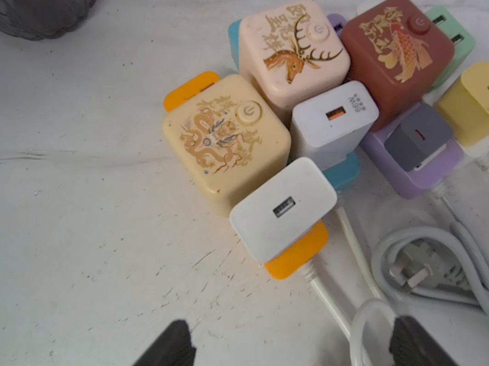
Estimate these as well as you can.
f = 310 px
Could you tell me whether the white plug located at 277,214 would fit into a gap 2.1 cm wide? no
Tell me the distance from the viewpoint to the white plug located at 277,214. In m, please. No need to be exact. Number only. 0.16
